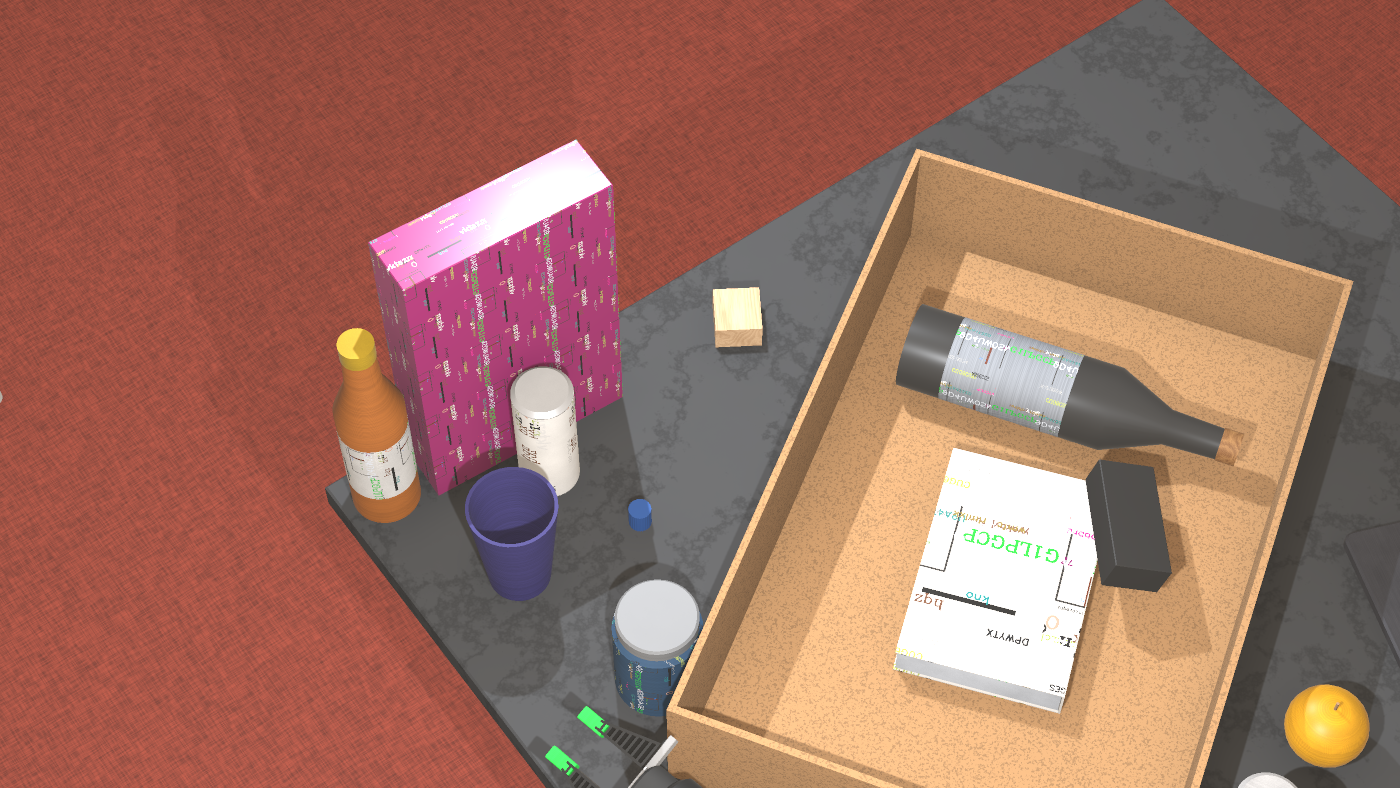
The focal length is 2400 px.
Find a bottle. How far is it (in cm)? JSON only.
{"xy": [374, 434], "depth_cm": 196.6}
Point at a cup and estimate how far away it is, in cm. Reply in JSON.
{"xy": [514, 520], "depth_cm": 203.5}
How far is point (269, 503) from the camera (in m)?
3.17
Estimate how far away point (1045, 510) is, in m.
2.05
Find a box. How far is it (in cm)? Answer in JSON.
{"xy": [1128, 526], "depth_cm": 199.9}
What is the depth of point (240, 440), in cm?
322.6
